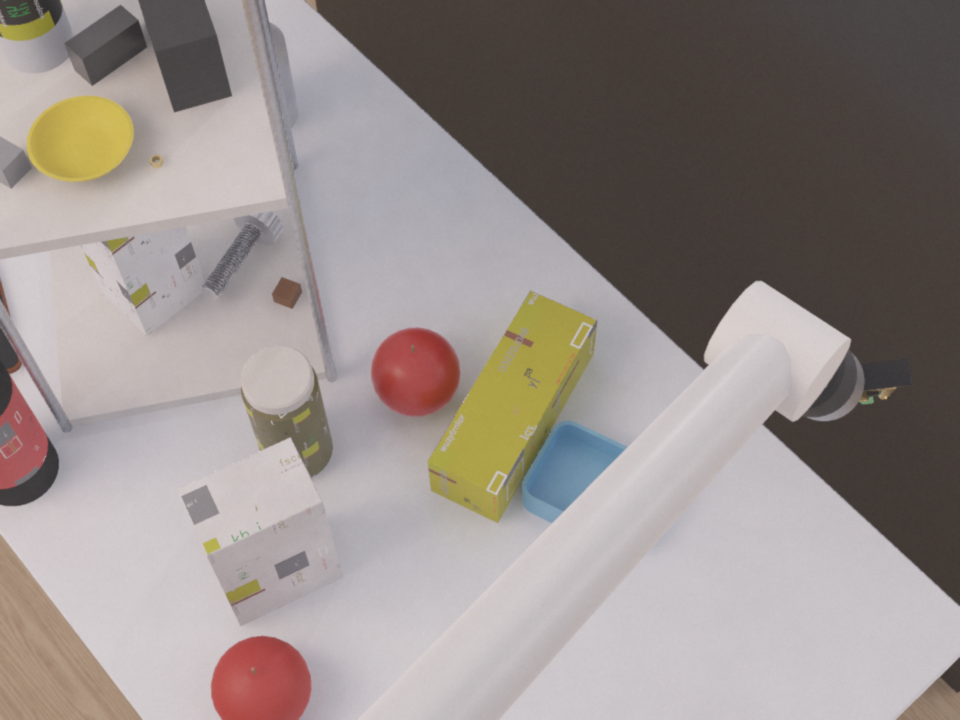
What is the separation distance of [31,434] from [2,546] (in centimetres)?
83.0

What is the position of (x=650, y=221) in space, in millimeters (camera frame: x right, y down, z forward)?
(209, -169, 1822)

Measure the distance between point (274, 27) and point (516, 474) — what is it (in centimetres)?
51.5

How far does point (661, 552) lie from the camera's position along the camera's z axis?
1.335 m

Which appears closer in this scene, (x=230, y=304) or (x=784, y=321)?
(x=784, y=321)

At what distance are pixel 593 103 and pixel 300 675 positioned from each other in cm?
82.2

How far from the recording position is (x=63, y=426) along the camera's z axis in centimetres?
139.1

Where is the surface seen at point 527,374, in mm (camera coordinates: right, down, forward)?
(43, 13, 1350)

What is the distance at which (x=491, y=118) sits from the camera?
6.574 feet

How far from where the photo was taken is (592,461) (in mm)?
1376

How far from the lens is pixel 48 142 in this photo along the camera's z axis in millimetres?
1183

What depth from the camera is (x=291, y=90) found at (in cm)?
153.4

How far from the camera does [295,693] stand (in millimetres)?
1216

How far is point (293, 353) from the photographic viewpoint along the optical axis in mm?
1268

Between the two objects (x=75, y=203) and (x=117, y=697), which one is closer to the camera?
(x=75, y=203)

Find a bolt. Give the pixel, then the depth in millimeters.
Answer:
(241,248), 1445 millimeters

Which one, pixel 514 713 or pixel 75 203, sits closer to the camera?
pixel 75 203

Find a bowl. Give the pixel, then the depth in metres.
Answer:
[80,138], 1.190 metres

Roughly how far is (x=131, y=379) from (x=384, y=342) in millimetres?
249
